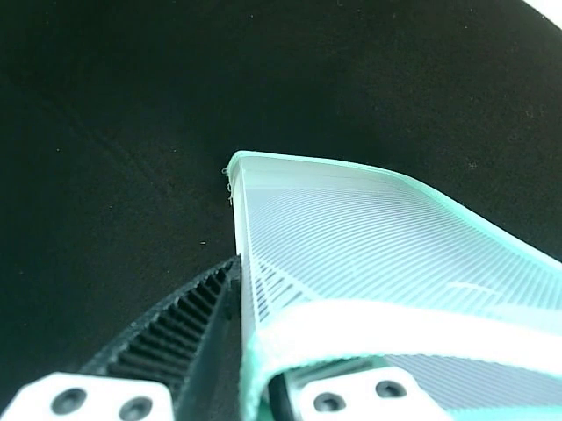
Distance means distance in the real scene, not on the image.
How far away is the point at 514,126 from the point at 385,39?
111 millimetres

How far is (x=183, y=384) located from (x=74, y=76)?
215 mm

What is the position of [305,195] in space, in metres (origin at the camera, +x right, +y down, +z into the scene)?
(0.019, -0.006, 0.228)

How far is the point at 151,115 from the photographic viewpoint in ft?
0.797

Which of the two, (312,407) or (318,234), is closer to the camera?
(312,407)

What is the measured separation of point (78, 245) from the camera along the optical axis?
233mm

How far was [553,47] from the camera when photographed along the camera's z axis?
11.48 inches

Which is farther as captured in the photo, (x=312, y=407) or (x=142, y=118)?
(x=142, y=118)

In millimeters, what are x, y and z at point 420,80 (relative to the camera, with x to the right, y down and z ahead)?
(101, -86, 274)

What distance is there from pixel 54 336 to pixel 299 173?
0.170m

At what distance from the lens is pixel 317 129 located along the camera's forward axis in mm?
260

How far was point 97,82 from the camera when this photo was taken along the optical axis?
23.8 centimetres

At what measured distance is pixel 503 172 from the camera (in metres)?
0.282

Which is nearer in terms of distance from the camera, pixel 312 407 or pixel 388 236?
pixel 312 407

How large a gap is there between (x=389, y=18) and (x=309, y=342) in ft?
0.822

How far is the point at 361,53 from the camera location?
267 mm

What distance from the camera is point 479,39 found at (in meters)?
0.282

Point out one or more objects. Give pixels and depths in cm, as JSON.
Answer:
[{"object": "mint-green pouch", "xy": [370, 253], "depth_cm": 20.2}]
